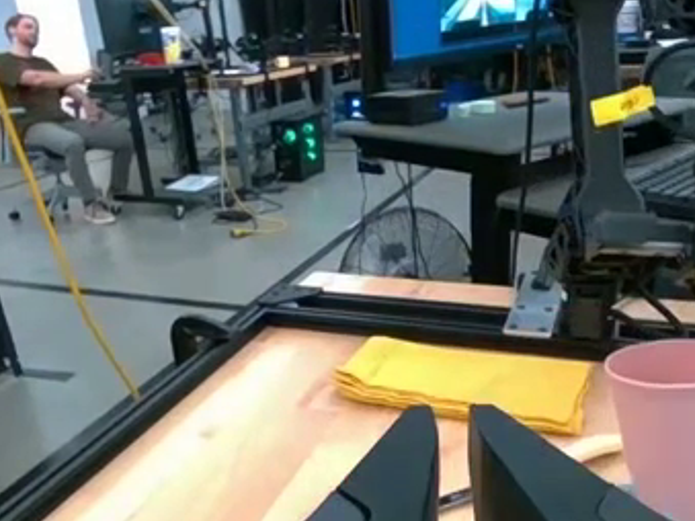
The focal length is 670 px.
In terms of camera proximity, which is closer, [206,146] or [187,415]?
[187,415]

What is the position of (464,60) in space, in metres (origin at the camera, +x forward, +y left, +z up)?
(1.254, -0.219, 0.370)

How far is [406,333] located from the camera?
0.73 meters

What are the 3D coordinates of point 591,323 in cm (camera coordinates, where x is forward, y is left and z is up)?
(65.7, -24.7, -6.4)

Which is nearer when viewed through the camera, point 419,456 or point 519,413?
point 419,456

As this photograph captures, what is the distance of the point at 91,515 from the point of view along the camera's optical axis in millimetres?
486

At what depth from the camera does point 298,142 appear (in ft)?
16.63

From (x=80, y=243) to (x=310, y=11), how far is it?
235.3 cm

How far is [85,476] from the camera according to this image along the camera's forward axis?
526 millimetres

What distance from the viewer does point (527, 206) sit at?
1000mm

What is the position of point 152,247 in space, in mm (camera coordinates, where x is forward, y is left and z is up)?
(3997, 1144, 71)

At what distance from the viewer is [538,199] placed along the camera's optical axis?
1011 millimetres

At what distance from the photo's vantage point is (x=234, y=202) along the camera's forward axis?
4.64 metres

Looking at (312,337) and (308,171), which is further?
(308,171)

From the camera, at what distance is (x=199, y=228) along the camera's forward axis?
429.8 cm

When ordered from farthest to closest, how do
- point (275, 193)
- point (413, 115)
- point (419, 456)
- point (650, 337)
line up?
point (275, 193) > point (413, 115) > point (650, 337) > point (419, 456)

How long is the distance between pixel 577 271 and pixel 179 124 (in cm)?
440.6

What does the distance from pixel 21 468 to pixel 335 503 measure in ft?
7.46

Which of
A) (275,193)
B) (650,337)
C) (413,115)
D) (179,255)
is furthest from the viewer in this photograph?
(275,193)

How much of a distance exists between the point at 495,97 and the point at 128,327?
2.07 meters

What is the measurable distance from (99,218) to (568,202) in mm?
4364

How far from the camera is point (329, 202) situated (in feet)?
15.34

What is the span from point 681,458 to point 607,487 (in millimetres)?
332
